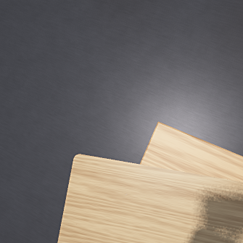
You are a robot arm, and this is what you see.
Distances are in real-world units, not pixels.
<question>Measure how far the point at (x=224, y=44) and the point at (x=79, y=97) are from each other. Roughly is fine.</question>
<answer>0.67 m</answer>
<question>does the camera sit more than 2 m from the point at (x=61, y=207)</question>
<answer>no</answer>
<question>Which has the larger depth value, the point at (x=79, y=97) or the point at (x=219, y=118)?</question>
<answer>the point at (x=79, y=97)</answer>
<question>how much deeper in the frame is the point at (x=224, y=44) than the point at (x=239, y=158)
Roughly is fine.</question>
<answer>0.68 m</answer>
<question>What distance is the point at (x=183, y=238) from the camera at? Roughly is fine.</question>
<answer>0.38 m</answer>
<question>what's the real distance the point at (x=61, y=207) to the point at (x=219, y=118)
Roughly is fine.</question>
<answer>0.78 m</answer>
